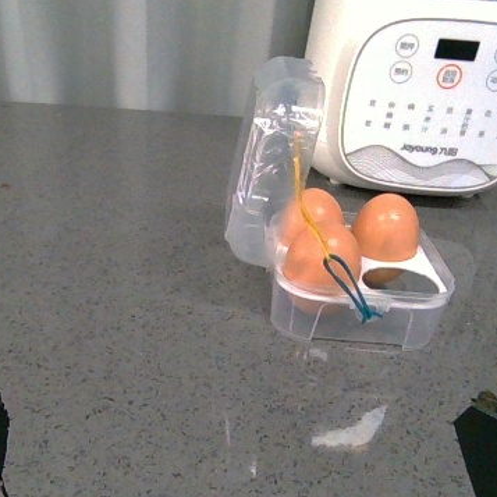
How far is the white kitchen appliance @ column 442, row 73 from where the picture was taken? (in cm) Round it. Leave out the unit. 44
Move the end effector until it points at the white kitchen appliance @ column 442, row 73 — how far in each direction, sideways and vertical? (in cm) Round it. right 20, up 0
